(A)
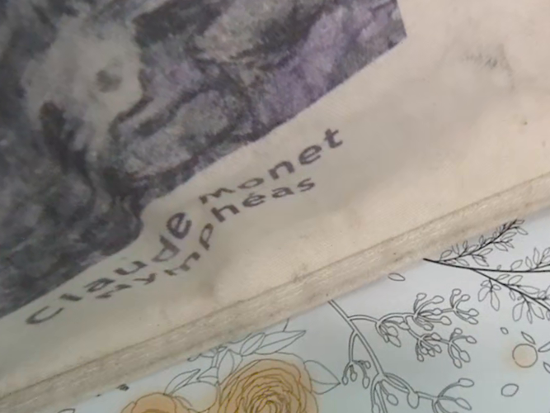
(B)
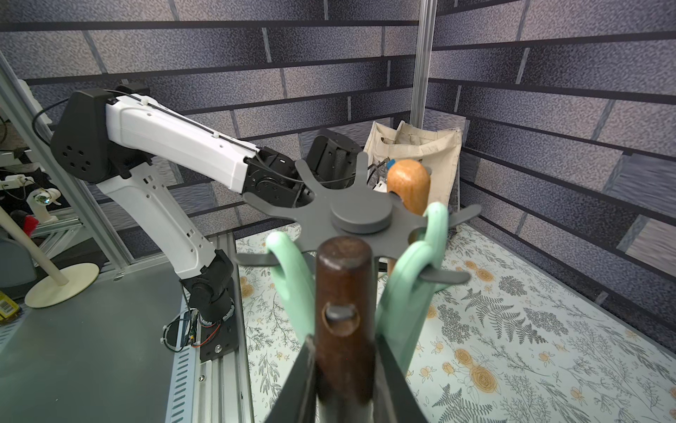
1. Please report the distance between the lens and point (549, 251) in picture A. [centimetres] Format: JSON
{"result_cm": 20.3}
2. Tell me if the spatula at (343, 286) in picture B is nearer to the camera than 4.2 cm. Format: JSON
{"result": false}
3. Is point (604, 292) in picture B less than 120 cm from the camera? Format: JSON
{"result": true}
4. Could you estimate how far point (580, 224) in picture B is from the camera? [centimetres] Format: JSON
{"result_cm": 54.2}
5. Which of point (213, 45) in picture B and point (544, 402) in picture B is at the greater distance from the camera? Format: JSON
{"result": "point (213, 45) in picture B"}
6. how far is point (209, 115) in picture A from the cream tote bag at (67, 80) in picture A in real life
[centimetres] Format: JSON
{"result_cm": 3.4}
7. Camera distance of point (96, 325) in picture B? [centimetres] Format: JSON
{"result_cm": 52.7}
